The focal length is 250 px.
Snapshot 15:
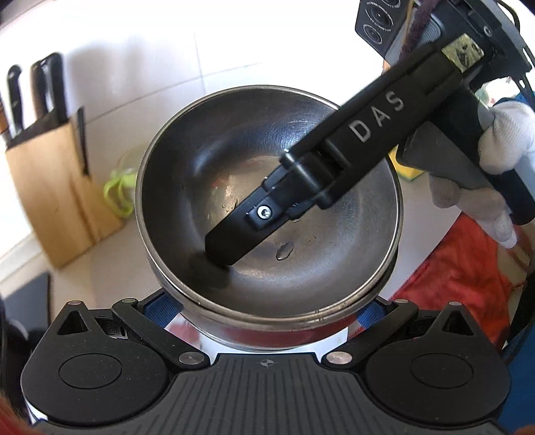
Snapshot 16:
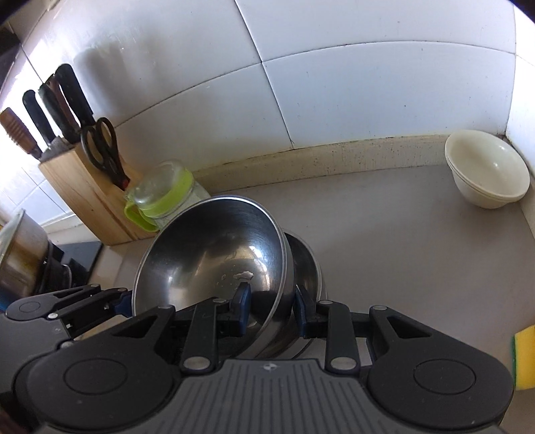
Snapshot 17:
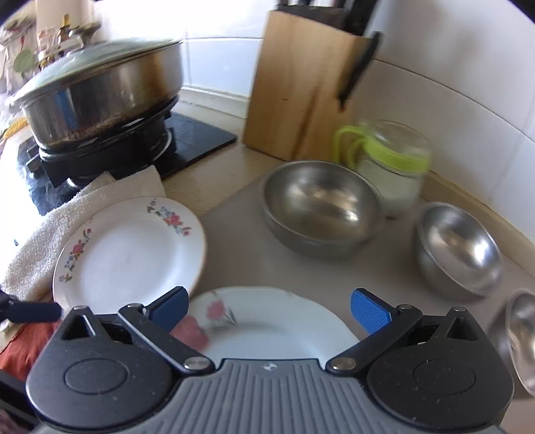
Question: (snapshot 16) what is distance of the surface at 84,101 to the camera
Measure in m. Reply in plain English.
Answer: About 0.231 m from the camera.

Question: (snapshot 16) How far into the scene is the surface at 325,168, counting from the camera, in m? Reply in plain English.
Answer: Approximately 0.314 m.

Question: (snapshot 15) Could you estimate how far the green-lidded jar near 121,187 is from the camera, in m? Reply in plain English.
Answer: I'd estimate 0.335 m.

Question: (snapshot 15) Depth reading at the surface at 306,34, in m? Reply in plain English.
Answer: Depth: 0.444 m.

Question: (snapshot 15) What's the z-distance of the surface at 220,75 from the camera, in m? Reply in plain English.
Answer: Approximately 0.416 m.

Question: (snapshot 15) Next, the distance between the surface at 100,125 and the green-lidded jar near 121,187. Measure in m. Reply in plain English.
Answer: Looks like 0.128 m.

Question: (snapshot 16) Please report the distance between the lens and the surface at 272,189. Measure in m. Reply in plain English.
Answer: It's roughly 0.341 m from the lens.

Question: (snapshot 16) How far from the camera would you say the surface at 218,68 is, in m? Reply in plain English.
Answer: Somewhere near 0.232 m.

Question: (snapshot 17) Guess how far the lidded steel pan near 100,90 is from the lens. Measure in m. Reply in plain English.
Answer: Around 0.197 m.

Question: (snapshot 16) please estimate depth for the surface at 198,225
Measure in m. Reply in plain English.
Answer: About 0.172 m from the camera.

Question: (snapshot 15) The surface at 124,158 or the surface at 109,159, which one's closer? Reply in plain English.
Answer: It's the surface at 124,158.

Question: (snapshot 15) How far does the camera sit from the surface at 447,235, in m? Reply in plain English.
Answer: Looks like 0.271 m.

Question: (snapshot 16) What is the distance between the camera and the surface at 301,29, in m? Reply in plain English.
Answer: About 0.185 m from the camera.

